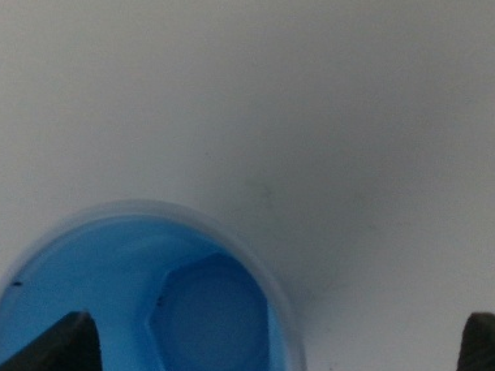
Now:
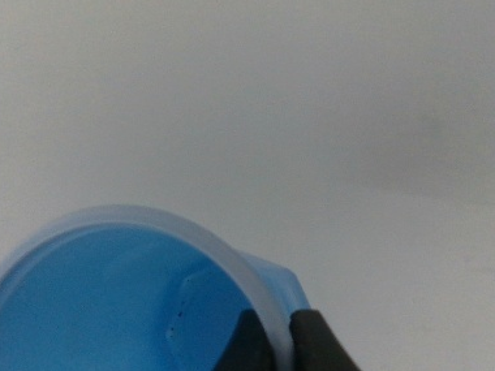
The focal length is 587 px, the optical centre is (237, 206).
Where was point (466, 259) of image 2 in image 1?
[334, 369]
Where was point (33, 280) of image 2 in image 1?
moved
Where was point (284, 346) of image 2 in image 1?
on the gripper
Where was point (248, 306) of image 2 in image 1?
moved
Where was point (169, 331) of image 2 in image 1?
moved
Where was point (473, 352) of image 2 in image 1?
out of view
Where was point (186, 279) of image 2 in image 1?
moved
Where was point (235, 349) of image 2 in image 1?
on the gripper
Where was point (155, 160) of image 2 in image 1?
out of view
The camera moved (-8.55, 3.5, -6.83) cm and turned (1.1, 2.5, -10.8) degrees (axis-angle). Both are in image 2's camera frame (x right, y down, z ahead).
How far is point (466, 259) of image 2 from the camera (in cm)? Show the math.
In image 1: (334, 369)
Lens distortion: small
With the camera's turn undone = (334, 369) rotated by (-1.1, -2.5, 10.8) degrees = (275, 393)
Disparity in x = 275 - 466 = -191 px
Pixels from centre = 275 - 237 = 38 px
Depth = (focal length · move right - pixels from centre · move ahead) / disparity = (587 · (-8.55) - 38 · (-6.83)) / (-191) = (-5018.85 - (-259.54)) / (-191) = -4759.31 / (-191) = 24.9 cm
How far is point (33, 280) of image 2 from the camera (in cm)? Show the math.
In image 1: it moved, so can't triangulate
Depth ≈ 17.5 cm
